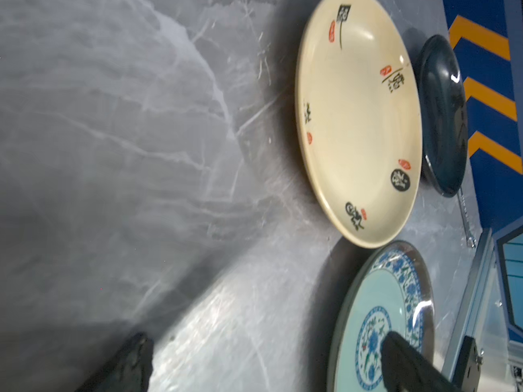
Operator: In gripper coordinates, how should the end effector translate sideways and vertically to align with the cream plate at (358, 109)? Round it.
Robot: It's 7 cm to the right and 5 cm up.
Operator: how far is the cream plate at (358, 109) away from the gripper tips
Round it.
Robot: Close to 17 cm.
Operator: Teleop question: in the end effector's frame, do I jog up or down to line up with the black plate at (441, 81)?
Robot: In the gripper's frame, pointing straight at the black plate at (441, 81) requires the gripper to move up.
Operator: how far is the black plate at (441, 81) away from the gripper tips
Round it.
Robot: Close to 31 cm.
